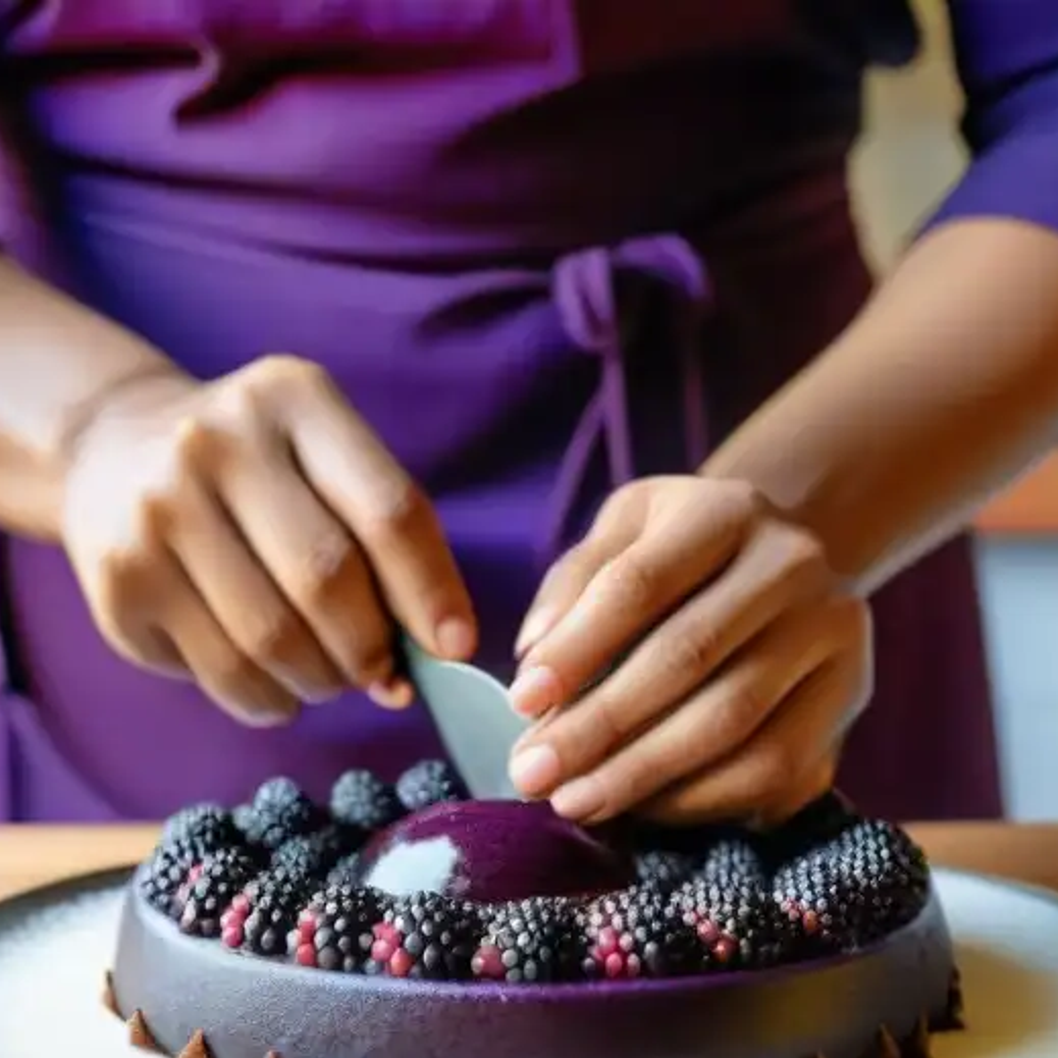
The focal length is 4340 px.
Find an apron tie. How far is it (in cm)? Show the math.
Position in the image: (608, 347)
Endpoints: (575, 539), (651, 235)
Size in the image = √((651 − 575)² + (539 − 235)²) = 313 px
Physical size ≈ 10.8 cm
Distance = focal length × physical size / size in the image = 4340 × 10.8 / 313 = 149.8 cm
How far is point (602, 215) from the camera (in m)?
1.498
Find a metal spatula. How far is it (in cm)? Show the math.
Position in the image: (467, 718)
Endpoints: (410, 637), (516, 798)
Size in the image = √((516 − 410)² + (798 − 637)²) = 193 px
Physical size ≈ 5.6 cm
Distance = focal length × physical size / size in the image = 4340 × 5.6 / 193 = 125.9 cm
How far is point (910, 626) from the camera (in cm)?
163.2
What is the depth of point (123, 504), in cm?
125.3
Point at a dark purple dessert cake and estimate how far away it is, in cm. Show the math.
Position in the image: (524, 957)
Endpoints: (119, 944), (950, 969)
Size in the image = √((950 − 119)² + (969 − 944)²) = 831 px
Physical size ≈ 21.9 cm
Distance = focal length × physical size / size in the image = 4340 × 21.9 / 831 = 114.4 cm
